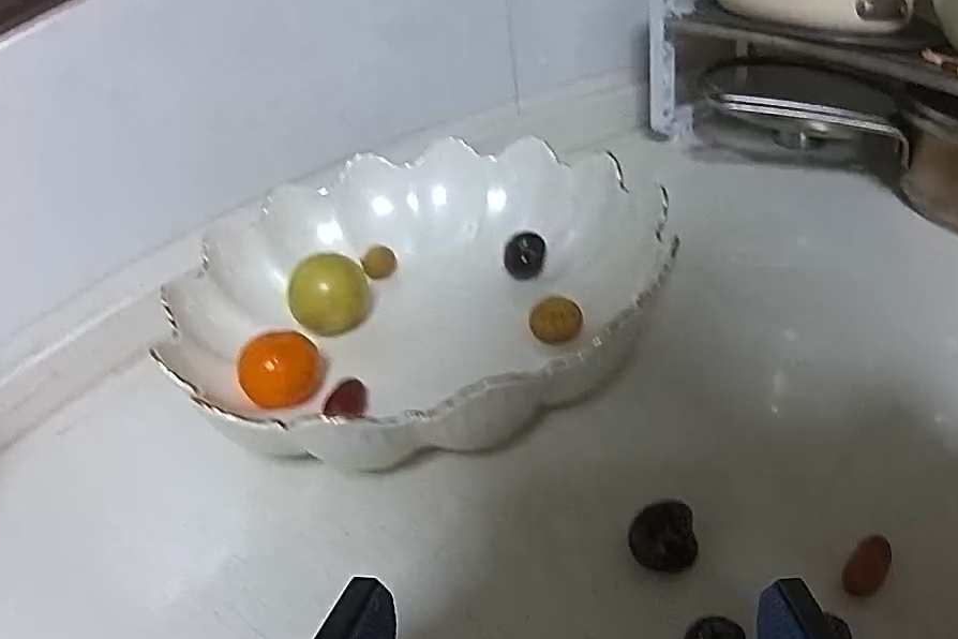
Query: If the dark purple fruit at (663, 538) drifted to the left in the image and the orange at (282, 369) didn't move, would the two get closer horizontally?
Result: Yes
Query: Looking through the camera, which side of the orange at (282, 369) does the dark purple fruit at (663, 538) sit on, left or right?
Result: Right
